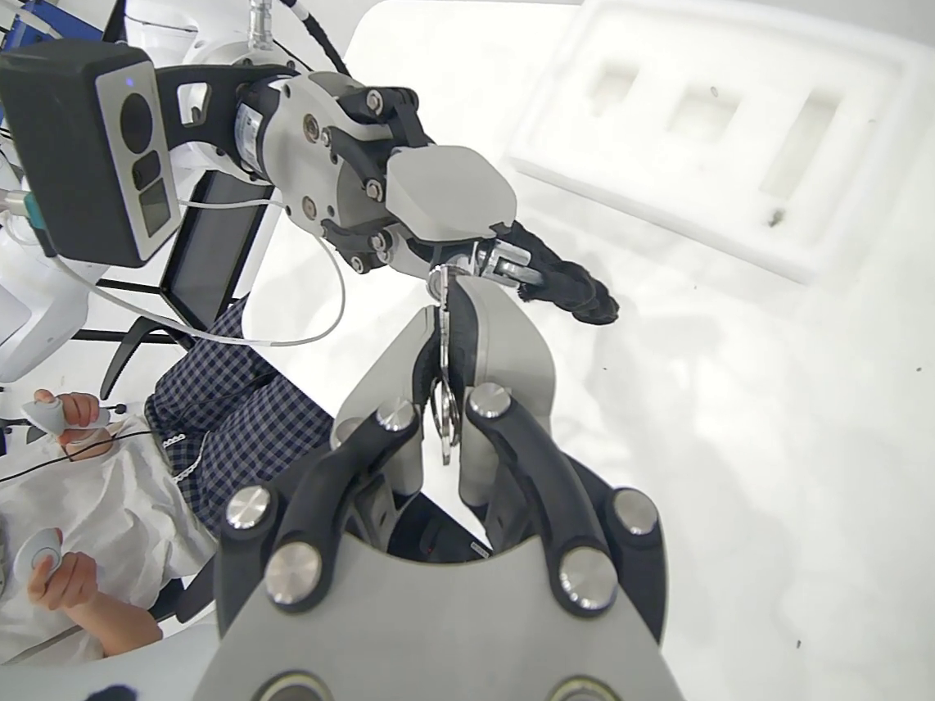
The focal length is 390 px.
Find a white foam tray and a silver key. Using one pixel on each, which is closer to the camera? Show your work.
White foam tray: pixel (730, 134), depth ≈ 33.8 cm
Silver key: pixel (443, 348), depth ≈ 11.7 cm
Comparison: 11.7 < 33.8
Answer: silver key
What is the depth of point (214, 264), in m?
1.10
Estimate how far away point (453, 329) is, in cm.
11.4
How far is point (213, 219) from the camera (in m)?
1.13
